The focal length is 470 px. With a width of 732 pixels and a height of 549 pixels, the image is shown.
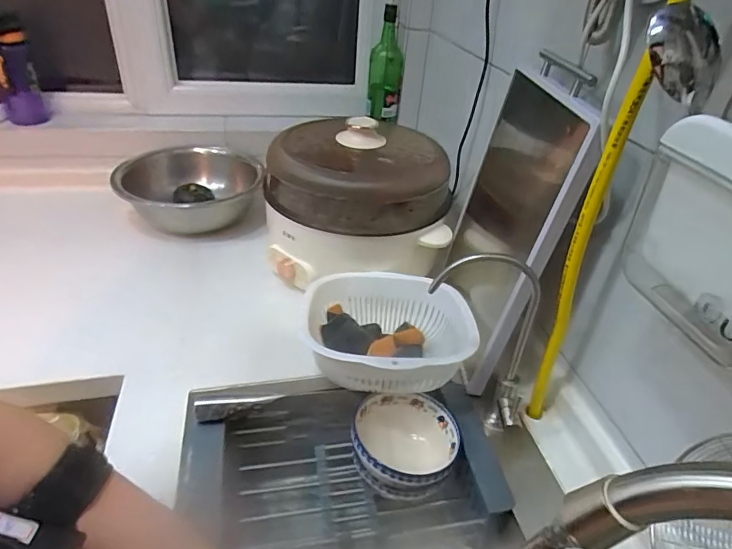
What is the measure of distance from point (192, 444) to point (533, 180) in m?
0.677

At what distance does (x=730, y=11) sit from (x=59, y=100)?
1234 mm

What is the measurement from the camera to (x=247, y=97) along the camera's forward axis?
1155mm

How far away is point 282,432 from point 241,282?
1.016 feet

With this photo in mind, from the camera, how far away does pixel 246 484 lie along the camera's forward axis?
2.142ft

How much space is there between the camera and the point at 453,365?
60.3cm

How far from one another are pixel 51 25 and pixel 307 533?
3.606ft

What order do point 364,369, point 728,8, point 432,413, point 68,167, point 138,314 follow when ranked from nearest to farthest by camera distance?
point 728,8 → point 364,369 → point 432,413 → point 138,314 → point 68,167

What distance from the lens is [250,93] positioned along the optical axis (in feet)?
3.777

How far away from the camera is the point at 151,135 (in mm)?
1075

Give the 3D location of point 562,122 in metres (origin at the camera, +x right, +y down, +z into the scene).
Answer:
(0.453, -0.350, 1.053)

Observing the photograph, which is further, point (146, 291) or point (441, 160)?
point (146, 291)

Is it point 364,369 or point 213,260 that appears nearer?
point 364,369

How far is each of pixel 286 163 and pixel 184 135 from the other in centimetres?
44.4

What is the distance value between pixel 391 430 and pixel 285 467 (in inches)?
6.18

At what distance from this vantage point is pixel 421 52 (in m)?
1.025

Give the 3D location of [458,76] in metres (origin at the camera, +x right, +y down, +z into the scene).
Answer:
(0.190, -0.404, 0.939)

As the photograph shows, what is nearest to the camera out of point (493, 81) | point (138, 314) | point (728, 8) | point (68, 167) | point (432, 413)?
point (728, 8)

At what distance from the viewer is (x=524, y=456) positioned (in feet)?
2.150

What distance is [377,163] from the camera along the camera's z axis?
81.3 cm

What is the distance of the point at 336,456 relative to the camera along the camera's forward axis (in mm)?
681

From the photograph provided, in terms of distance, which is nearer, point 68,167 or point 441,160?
point 441,160

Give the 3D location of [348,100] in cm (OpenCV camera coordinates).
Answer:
(-4.2, -44.0, 117.9)
